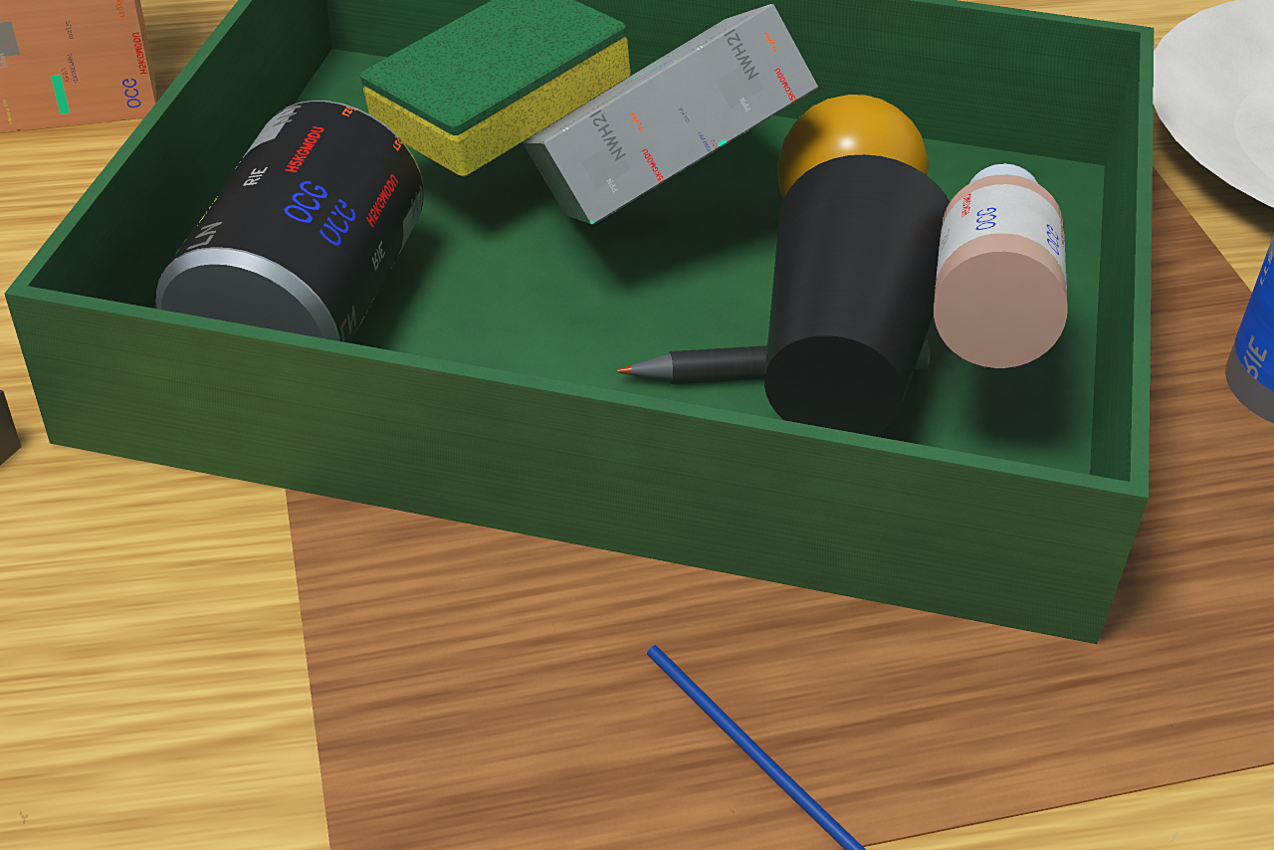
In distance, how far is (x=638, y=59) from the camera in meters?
0.81

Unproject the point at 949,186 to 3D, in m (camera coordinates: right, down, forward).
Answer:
(0.146, -0.111, 0.779)

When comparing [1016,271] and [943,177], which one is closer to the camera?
[1016,271]

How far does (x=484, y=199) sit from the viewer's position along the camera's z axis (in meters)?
0.76

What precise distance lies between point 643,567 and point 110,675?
0.620 ft

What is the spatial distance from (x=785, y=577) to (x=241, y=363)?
0.685 ft

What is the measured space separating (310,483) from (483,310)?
4.75 inches

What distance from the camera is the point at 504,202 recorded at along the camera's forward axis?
761mm

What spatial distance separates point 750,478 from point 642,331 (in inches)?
5.67

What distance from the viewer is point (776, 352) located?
2.006 feet

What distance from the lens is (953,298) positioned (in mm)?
593

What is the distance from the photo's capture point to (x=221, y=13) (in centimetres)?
88.0

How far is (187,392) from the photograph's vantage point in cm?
60.7

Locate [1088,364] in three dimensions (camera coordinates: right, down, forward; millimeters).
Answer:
(187, -25, 691)

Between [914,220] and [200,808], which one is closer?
[200,808]

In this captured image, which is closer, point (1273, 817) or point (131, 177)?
point (1273, 817)

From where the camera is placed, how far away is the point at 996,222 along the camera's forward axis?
1.972 feet
